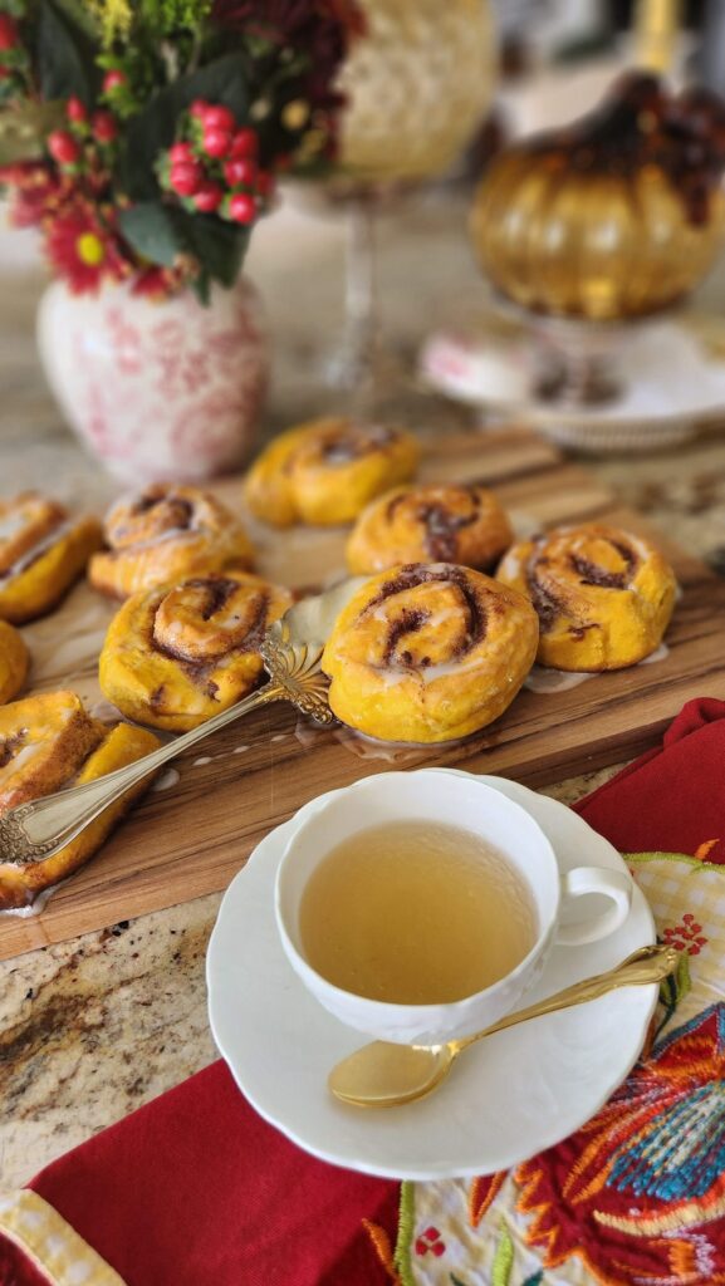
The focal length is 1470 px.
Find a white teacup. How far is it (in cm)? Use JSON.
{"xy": [478, 821], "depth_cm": 50.9}
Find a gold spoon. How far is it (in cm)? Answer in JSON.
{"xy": [435, 1061], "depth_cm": 46.6}
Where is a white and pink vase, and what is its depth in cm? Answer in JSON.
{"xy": [156, 377], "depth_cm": 81.3}
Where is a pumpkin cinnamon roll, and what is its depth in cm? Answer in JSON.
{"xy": [427, 653], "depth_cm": 58.9}
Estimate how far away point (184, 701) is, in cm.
61.4
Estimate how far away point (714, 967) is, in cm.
51.8
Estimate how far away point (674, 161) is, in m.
0.884
